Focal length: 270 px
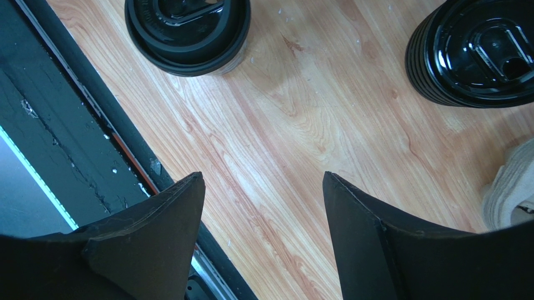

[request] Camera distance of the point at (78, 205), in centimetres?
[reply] approx. 35.1 cm
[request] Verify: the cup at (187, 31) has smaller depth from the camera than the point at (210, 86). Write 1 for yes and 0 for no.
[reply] 1
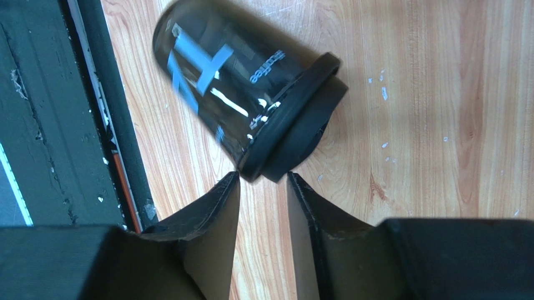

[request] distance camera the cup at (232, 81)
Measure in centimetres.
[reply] approx. 13.3 cm
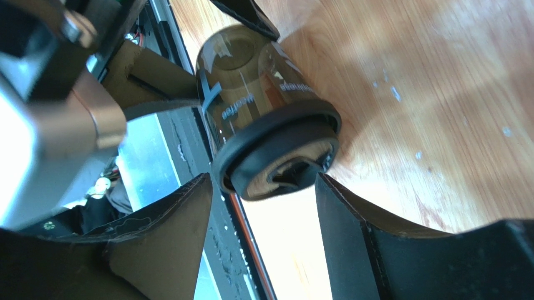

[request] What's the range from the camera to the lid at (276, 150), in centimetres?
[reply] approx. 14.1 cm
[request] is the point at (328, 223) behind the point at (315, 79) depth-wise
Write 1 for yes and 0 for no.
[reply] 0
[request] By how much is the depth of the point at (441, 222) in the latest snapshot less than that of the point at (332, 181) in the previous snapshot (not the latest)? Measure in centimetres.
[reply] 6.2 cm
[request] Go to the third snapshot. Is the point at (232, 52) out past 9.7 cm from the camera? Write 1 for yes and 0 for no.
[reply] 1
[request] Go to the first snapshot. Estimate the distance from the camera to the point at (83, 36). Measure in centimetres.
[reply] approx. 30.8 cm
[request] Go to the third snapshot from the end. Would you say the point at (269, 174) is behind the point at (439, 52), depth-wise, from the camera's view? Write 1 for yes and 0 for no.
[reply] 1
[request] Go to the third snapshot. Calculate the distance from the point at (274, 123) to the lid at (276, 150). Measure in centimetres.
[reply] approx. 1.4 cm
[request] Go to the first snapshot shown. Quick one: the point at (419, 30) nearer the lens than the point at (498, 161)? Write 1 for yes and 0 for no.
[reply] 1
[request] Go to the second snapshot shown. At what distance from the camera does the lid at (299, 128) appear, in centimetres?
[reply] approx. 12.8 cm
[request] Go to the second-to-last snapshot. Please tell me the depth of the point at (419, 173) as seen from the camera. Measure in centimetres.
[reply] approx. 20.0 cm
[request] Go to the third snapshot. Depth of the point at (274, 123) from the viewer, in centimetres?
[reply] approx. 13.9 cm
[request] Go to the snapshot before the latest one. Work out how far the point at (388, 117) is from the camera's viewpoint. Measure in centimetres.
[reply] approx. 19.4 cm
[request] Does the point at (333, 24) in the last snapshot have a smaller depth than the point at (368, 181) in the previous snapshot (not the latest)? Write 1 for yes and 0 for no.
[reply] 1
